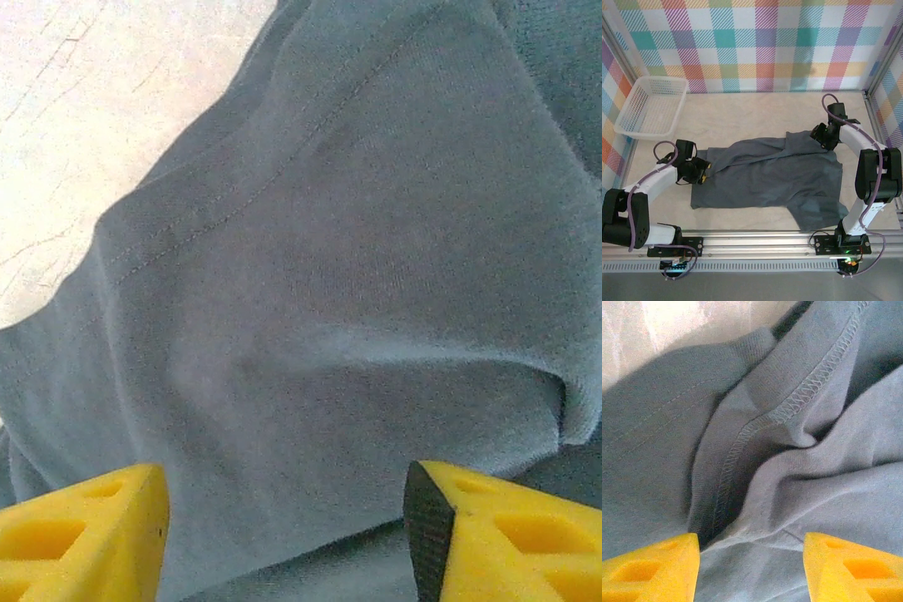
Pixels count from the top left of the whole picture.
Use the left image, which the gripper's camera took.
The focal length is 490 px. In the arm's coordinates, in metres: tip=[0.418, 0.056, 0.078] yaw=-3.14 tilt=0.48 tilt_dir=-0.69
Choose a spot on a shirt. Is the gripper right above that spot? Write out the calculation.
Shirt: at (385, 251)
Spot straight below the gripper: (344, 410)
Gap right in the picture ≈ 0.011 m
Gap up in the picture ≈ 0.043 m
Picture right, in the arm's axes = (cos(yaw), sin(yaw)) = (cos(-3.14), sin(-3.14)) = (-1.000, -0.002)
Picture up, in the arm's axes = (-sin(yaw), cos(yaw)) = (0.002, -1.000)
Move = gap right · picture right + gap up · picture up = 0.011 · (-1.000, -0.002) + 0.043 · (0.002, -1.000) = (-0.011, -0.043) m
Target = tip + move = (0.418, 0.056) + (-0.011, -0.043) = (0.407, 0.013) m
Length of the move = √((-0.011)² + (-0.043)²) = 0.044 m
Lined up (within 0.02 m)? 0.044 ≥ 0.02, so no
